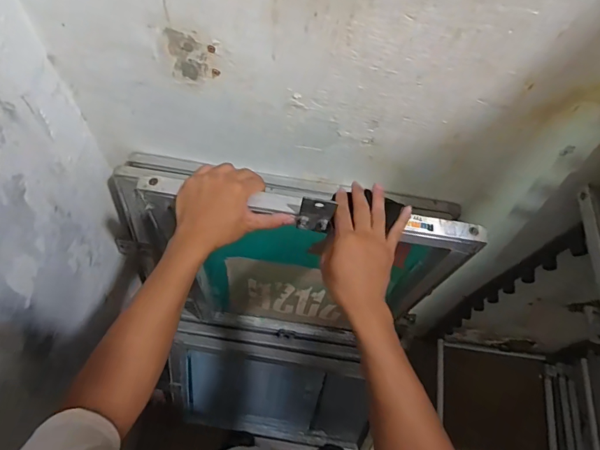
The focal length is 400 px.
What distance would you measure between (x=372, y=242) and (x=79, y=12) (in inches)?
19.92

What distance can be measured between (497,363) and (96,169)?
1587mm

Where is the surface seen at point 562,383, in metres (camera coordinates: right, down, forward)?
(0.985, 0.594, 1.505)

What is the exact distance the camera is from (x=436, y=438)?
0.429 meters

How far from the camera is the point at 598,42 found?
48.5 centimetres

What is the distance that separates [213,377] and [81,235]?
66.7 centimetres

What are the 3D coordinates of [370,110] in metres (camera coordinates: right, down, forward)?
(0.111, -0.179, 0.625)

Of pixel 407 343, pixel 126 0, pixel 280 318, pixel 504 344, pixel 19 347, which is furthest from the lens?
pixel 504 344

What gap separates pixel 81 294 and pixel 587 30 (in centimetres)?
93.0

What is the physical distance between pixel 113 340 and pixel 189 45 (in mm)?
405

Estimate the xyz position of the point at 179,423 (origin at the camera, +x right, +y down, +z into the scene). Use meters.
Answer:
(-0.418, 0.690, 1.391)

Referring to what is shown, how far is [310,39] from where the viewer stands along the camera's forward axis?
0.532m

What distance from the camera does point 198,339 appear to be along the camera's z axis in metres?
1.136

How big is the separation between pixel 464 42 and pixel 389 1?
0.367 feet

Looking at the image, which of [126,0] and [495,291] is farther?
[495,291]

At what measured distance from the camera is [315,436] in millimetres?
1364

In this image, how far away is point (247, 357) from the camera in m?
1.204

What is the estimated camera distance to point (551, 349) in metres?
1.518

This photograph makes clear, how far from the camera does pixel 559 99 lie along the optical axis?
1.858 ft

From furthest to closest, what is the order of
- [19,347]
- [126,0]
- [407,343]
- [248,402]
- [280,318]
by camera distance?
1. [248,402]
2. [407,343]
3. [280,318]
4. [19,347]
5. [126,0]

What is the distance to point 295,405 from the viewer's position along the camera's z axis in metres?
1.292

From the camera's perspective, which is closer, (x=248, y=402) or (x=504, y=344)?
(x=248, y=402)

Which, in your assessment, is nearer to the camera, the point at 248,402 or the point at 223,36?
the point at 223,36
